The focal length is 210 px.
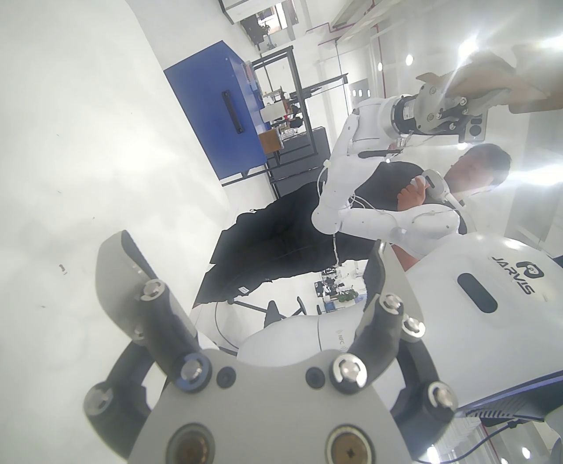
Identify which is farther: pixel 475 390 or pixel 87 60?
pixel 87 60

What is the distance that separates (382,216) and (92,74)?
0.682 m

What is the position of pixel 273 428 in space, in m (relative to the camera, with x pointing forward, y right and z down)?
(0.048, 0.000, 0.047)

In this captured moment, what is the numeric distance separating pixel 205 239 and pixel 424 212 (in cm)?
55.0

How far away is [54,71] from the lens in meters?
0.249

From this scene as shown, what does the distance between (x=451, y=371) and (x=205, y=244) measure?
50.9 centimetres

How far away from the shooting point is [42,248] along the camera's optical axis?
20.3 centimetres

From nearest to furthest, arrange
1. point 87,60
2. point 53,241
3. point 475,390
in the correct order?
point 53,241 < point 475,390 < point 87,60

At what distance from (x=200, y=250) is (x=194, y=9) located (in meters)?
4.315

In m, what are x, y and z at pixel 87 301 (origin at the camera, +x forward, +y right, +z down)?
(0.233, -0.216, 0.080)

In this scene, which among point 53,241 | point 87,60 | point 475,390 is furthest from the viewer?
point 87,60

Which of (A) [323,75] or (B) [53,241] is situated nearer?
(B) [53,241]

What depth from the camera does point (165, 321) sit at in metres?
0.072

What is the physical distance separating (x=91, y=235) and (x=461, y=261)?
1.815 ft

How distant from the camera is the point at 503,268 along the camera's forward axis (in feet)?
0.931

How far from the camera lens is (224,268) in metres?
1.028

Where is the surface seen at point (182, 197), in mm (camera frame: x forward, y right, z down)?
(475, -206, -80)

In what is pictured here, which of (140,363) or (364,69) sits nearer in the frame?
(140,363)

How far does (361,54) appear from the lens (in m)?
5.555

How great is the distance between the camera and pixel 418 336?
0.075 m

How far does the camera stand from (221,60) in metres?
0.642

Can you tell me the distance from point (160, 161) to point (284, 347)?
1.480 ft

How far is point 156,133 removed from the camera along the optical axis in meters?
0.441
